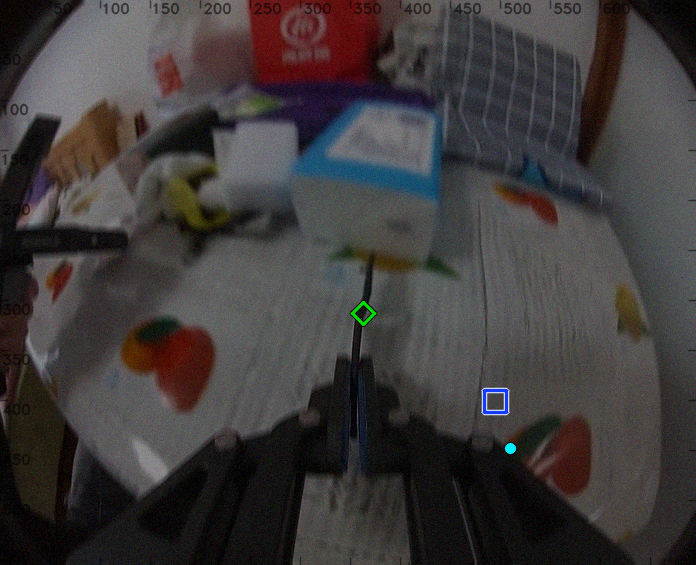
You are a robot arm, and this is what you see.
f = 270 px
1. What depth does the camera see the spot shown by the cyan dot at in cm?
Around 10.8 cm.
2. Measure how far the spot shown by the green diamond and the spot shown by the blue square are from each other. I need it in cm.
roughly 9.0 cm
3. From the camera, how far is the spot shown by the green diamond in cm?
Around 14.6 cm.
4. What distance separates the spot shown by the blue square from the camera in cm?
Its depth is about 12.3 cm.
